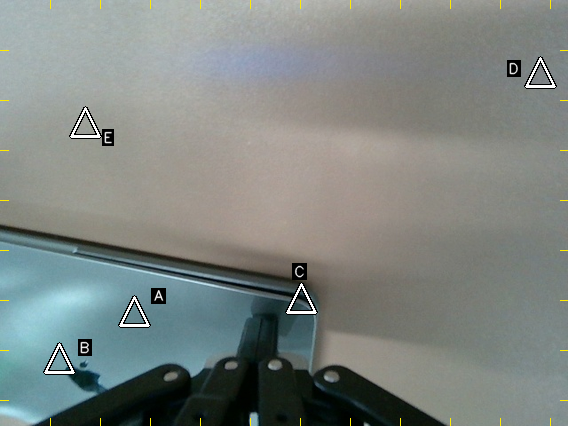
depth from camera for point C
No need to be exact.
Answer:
Estimated at 16 cm.
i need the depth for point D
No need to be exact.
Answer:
10 cm or so.
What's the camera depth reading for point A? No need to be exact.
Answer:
The depth is 19 cm.
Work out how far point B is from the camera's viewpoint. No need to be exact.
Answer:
Approximately 23 cm.
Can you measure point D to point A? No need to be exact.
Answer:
Around 20 cm, point to point.
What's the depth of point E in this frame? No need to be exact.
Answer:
Close to 14 cm.
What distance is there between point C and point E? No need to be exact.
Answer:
~12 cm
